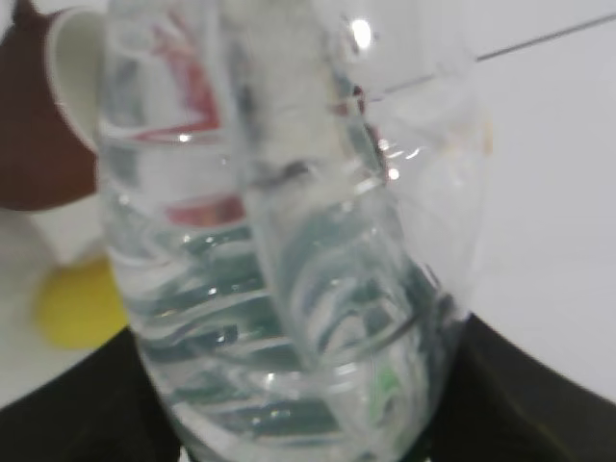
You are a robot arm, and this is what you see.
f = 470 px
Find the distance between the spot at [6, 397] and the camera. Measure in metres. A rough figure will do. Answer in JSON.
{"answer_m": 0.22}
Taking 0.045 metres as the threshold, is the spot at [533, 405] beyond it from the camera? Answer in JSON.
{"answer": true}
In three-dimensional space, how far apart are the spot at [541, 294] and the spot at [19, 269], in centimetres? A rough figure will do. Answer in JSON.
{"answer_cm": 38}
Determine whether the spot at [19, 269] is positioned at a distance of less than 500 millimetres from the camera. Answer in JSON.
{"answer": true}
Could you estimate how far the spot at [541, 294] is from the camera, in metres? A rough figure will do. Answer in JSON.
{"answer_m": 0.40}
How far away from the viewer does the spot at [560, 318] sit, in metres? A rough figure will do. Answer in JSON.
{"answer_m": 0.40}
